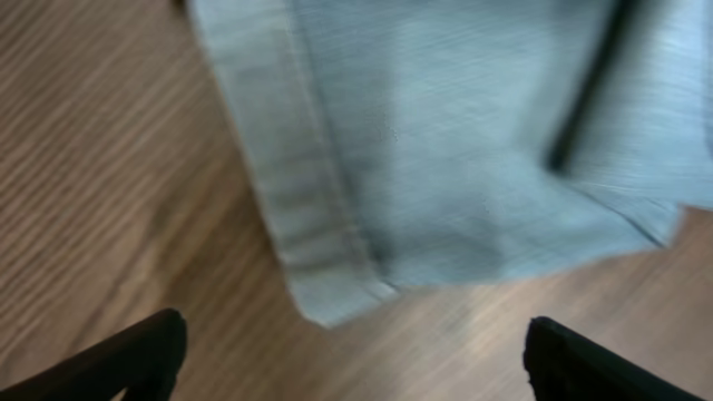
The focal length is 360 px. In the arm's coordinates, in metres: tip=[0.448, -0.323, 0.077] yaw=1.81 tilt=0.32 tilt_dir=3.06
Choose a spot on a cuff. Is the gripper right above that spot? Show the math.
Cuff: pixel (322, 245)
Spot straight below the gripper: (338, 246)
Offset right in the picture ~ -0.007 m
Offset up in the picture ~ 0.001 m
Picture right, in the arm's axes = (cos(yaw), sin(yaw)) = (cos(1.81), sin(1.81)) = (-0.237, 0.972)
Picture up, in the arm's axes = (-sin(yaw), cos(yaw)) = (-0.972, -0.237)
Move = offset right * picture right + offset up * picture up = -0.007 * (-0.237, 0.972) + 0.001 * (-0.972, -0.237) = (0.001, -0.007) m
Goal = tip + move = (0.448, -0.323) + (0.001, -0.007) = (0.449, -0.330) m
Length of the move = sqrt(0.001**2 + (-0.007)**2) = 0.007 m
Lined up (within 0.02 m)? 0.007 < 0.02, so yes
